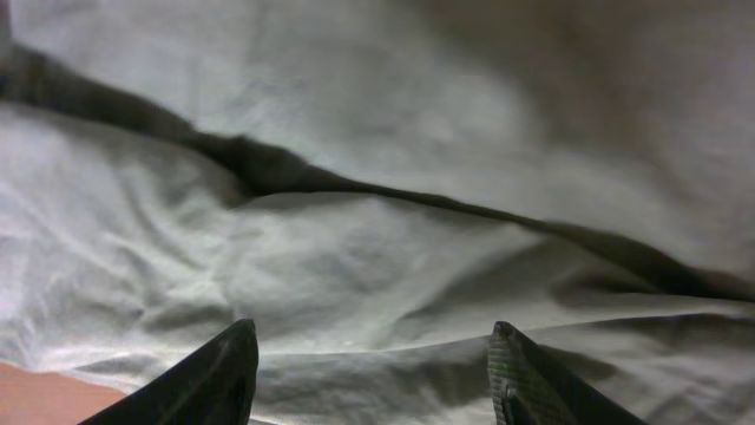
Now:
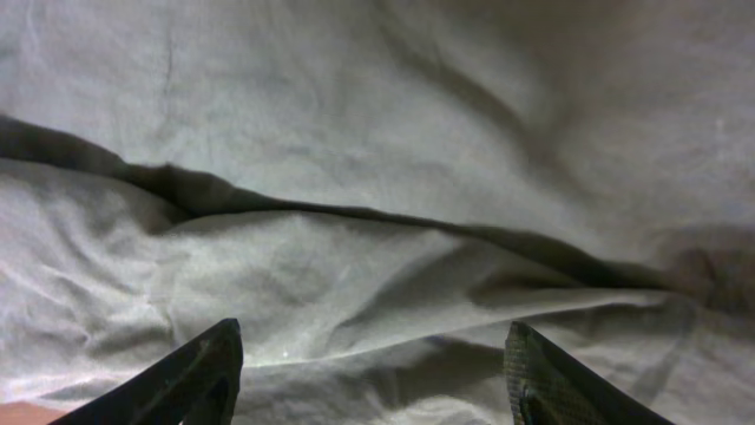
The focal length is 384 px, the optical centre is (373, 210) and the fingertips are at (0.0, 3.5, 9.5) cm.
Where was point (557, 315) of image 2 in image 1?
[640, 321]
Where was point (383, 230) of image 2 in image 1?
[462, 221]
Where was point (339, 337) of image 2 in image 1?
[403, 328]
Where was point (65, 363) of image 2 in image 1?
[117, 335]
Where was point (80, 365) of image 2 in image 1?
[134, 339]
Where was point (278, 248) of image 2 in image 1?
[351, 232]
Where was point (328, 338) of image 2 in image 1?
[392, 329]
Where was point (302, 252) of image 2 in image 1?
[375, 237]
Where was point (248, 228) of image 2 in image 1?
[324, 208]
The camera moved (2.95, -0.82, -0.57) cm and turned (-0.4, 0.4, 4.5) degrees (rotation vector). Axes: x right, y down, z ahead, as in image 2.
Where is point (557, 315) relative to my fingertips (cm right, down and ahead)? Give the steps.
In image 1: (640, 321)
Lens distortion: small
With the camera's turn undone = (640, 321) rotated by (0.4, -0.4, -4.5) degrees = (643, 297)
Shift in x = 643 - 557 = 86 px
Pixels from centre = 643 - 373 = 270 px
Depth = (focal length · move right - pixels from centre · move ahead) / shift = (384 · 2.95 - 270 · (-0.57)) / 86 = (1132.8 - (-153.9)) / 86 = 1286.7 / 86 = 15.0 cm
Right of the camera = (x - centre x) · depth / focal length = (557 - 373) · 15.0 / 384 = 7.2 cm
Down from the camera = (y - centre y) · depth / focal length = (315 - 210) · 15.0 / 384 = 4.1 cm
Offset = (right, down, depth) - fingertips = (7.2, 4.1, 15.0) - (0.0, 3.5, 9.5) = (7.2, 0.6, 5.5) cm
If I closed now, would that point be between the fingertips? no
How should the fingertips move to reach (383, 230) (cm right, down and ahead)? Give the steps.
In image 1: (462, 221)
Lens distortion: small
With the camera's turn undone = (462, 221) rotated by (0.4, -0.4, -4.5) degrees = (460, 211)
Shift in x = 460 - 383 = 77 px
Pixels from centre = 460 - 373 = 87 px
Depth = (focal length · move right - pixels from centre · move ahead) / shift = (384 · 2.95 - 87 · (-0.57)) / 77 = (1132.8 - (-49.59)) / 77 = 1182.39 / 77 = 15.4 cm
Right of the camera = (x - centre x) · depth / focal length = (383 - 373) · 15.4 / 384 = 0.4 cm
Down from the camera = (y - centre y) · depth / focal length = (230 - 210) · 15.4 / 384 = 0.8 cm
Offset = (right, down, depth) - fingertips = (0.4, 0.8, 15.4) - (0.0, 3.5, 9.5) = (0.4, -2.7, 5.9) cm
If I closed now, would that point be between the fingertips? no
